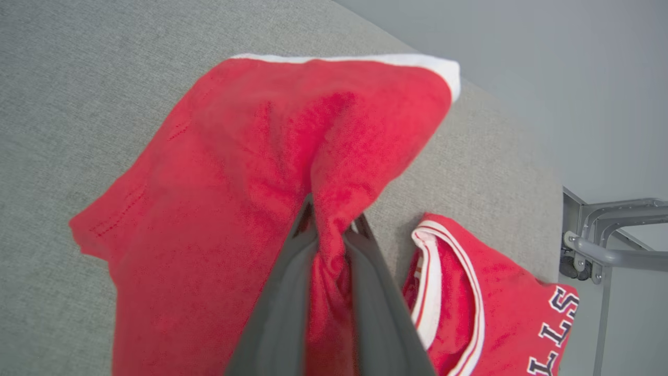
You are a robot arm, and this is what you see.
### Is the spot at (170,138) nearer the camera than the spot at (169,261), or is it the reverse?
The spot at (169,261)

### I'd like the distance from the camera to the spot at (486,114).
About 0.286 m

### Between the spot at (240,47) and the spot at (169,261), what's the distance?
About 0.168 m

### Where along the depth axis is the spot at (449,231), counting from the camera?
About 0.197 m

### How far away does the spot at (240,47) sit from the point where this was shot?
About 0.205 m

